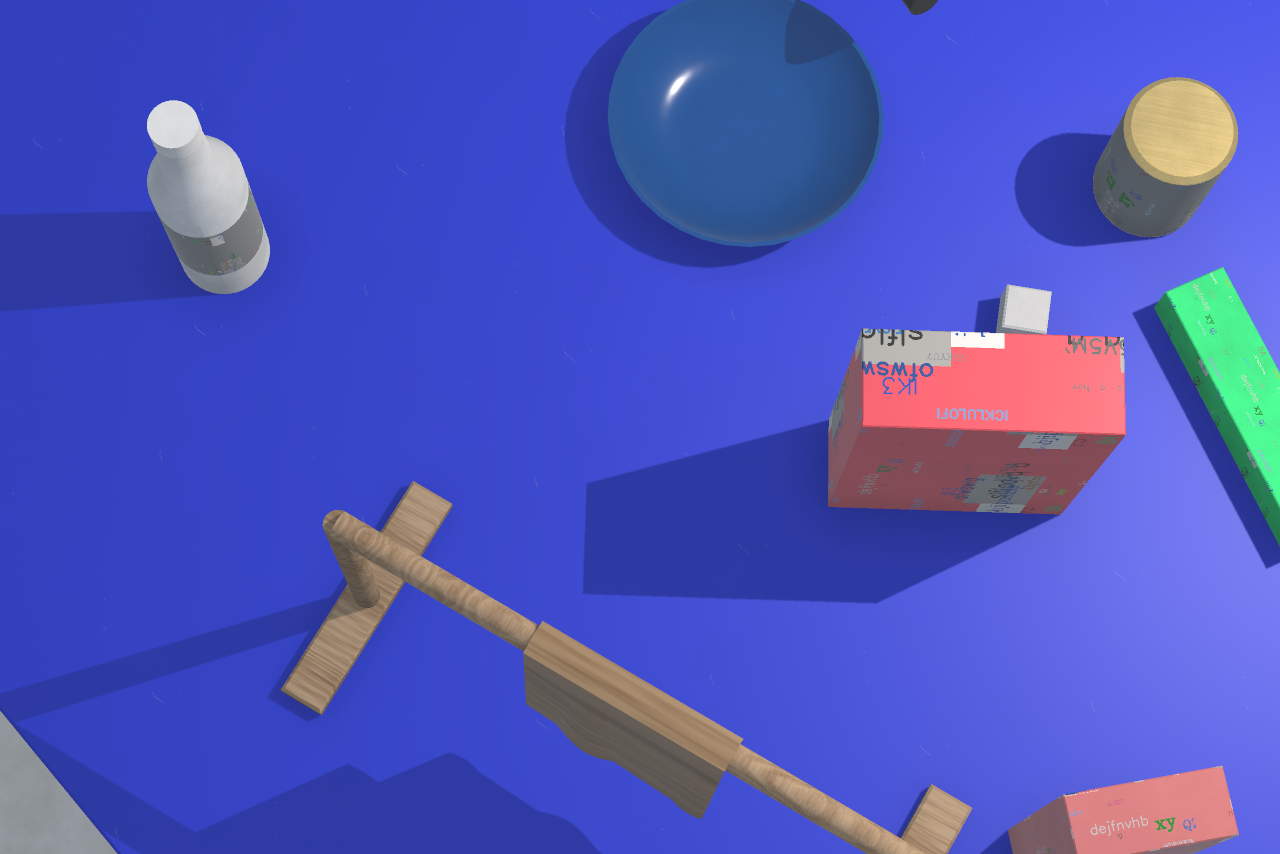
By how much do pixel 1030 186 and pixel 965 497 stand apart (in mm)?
238

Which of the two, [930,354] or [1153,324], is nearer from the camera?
[930,354]

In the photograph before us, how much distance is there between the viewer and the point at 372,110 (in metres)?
1.75

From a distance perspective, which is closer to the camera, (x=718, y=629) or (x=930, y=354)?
(x=930, y=354)

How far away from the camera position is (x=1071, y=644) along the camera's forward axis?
1.66 m

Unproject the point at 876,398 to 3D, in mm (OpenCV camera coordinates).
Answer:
(137, -17, 1487)

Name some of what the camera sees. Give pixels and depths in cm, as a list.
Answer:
- cube (1023, 310): 169.0 cm
- box (974, 420): 148.5 cm

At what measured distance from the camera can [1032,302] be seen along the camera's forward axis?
1.69m

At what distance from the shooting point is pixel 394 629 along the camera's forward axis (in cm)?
165.6

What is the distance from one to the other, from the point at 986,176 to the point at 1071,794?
48.3 cm

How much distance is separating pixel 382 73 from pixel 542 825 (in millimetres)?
525

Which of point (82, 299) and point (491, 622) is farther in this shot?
point (82, 299)

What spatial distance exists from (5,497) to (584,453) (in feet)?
1.25

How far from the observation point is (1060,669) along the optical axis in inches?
65.34

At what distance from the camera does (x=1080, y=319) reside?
1721 millimetres

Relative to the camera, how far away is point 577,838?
1625 mm

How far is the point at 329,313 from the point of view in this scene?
171.0 cm

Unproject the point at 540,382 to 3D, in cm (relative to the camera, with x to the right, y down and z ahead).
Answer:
(-6.6, -3.0, 170.1)
